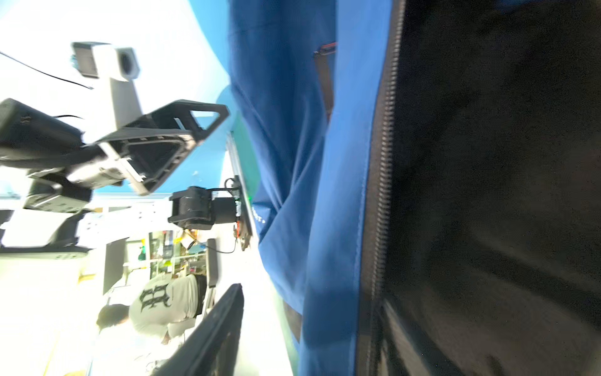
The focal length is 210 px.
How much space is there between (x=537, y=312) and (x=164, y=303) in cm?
212.4

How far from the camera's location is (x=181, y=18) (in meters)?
0.530

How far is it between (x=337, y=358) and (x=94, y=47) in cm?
32.7

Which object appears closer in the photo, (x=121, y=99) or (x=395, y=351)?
(x=395, y=351)

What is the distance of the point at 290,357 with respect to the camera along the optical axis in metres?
0.300

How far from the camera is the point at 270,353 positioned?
1.178 feet

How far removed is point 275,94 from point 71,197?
0.978ft

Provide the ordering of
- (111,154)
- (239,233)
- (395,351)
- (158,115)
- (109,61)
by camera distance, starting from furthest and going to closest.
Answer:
(239,233) > (158,115) > (109,61) > (111,154) > (395,351)

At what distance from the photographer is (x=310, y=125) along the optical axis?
23.5cm

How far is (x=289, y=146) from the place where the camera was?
0.780 feet

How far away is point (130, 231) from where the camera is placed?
46.4 cm

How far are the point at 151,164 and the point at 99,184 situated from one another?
13.3cm

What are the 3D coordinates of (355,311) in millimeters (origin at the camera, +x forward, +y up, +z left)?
(81, -50, -20)

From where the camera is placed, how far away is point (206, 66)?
61.0cm

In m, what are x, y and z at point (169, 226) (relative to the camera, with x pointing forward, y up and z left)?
(0.490, -0.118, 0.308)

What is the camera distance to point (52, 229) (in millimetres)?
407

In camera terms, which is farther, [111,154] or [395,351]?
[111,154]

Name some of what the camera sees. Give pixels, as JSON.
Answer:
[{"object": "person", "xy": [163, 302]}]
